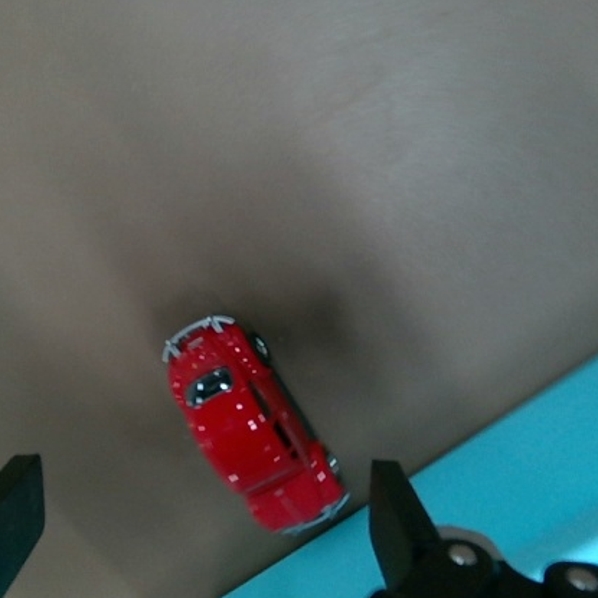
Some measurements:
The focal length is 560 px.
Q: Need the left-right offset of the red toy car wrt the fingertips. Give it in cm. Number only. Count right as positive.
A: 1.1
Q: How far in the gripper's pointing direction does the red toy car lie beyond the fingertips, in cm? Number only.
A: 6.6
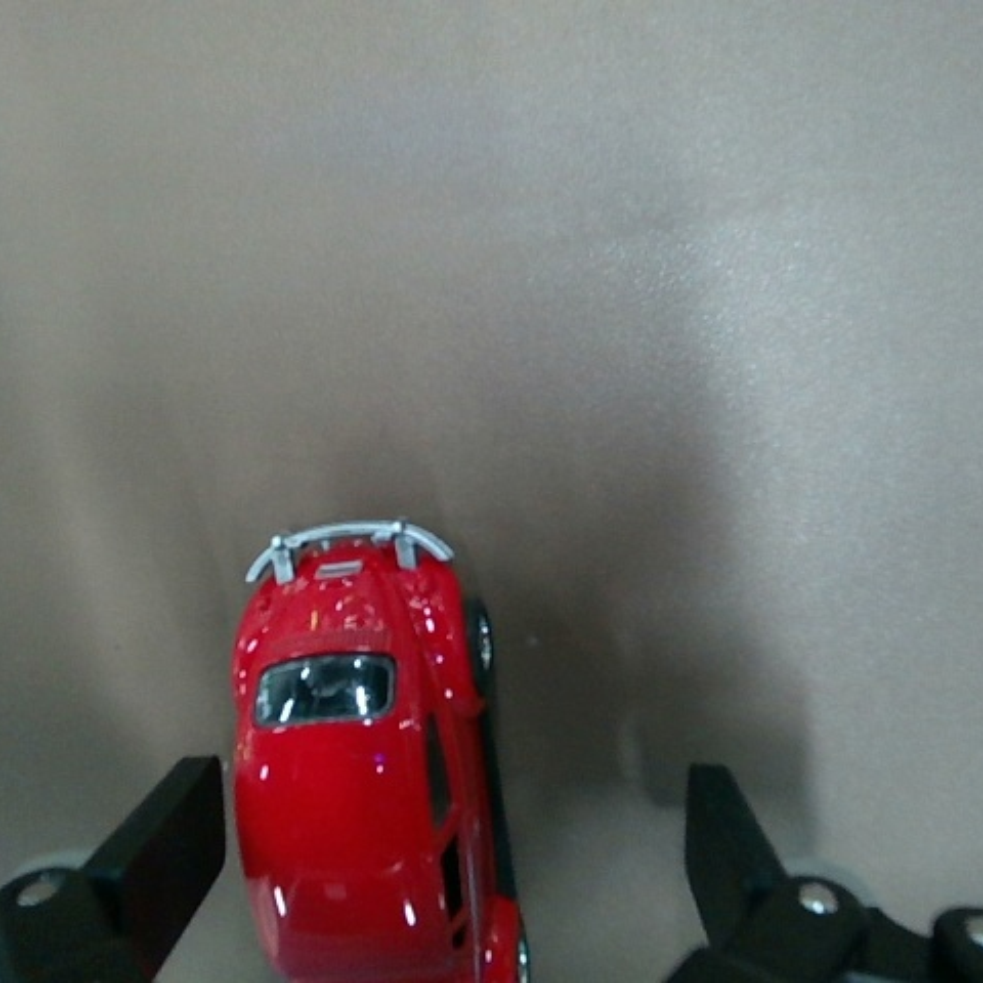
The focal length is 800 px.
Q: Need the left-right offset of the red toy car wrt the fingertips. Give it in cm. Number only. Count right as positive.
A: -1.1
